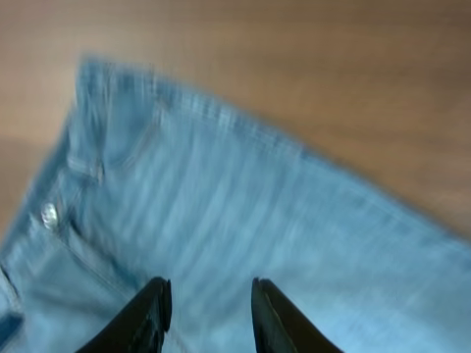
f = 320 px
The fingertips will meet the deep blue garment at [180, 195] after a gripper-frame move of 0.033 m left, 0.083 m down and 0.215 m forward.
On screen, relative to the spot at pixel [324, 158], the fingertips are lower.
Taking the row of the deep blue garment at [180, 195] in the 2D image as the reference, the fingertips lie below it.
